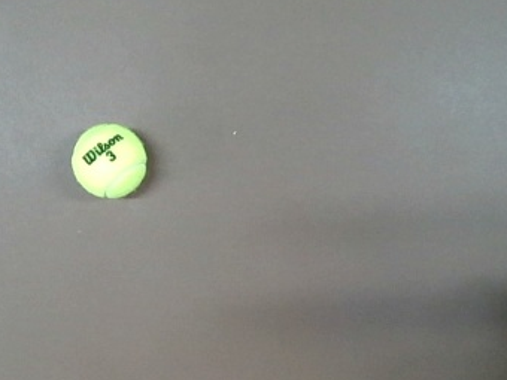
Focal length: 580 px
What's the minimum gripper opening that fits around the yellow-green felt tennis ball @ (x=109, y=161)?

around 6.7 centimeters

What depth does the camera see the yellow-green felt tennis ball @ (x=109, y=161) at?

around 51.1 centimeters

